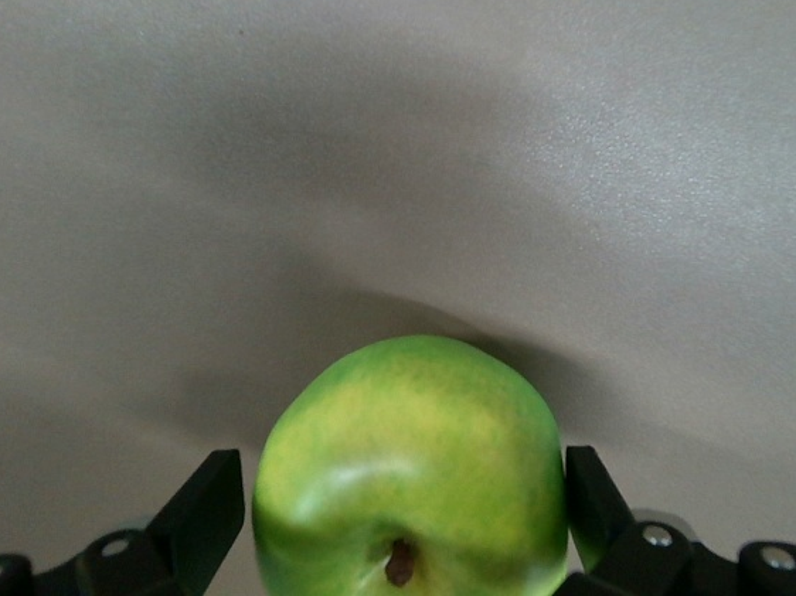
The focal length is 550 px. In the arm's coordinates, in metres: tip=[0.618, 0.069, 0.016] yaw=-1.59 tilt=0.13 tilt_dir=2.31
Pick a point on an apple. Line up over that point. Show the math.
Apple: at (411, 470)
Going straight down, the gripper lands at: (403, 457)
Error right in the picture ≈ 0.009 m
Error up in the picture ≈ 0.024 m (as if seen from straight overhead; perspective puts the point's pixel below the landing spot)
Picture right, in the arm's axes = (cos(yaw), sin(yaw)) = (cos(-1.59), sin(-1.59)) = (-0.019, -1.000)
Picture up, in the arm's axes = (-sin(yaw), cos(yaw)) = (1.000, -0.019)
Move = error right · picture right + error up · picture up = 0.009 · (-0.019, -1.000) + 0.024 · (1.000, -0.019) = (0.024, -0.009) m
New position = tip + move = (0.618, 0.069) + (0.024, -0.009) = (0.642, 0.060) m
Distance to move = √(0.024² + (-0.009)²) = 0.026 m
Lined up to begin with (within 0.02 m)? 0.026 ≥ 0.02, so no
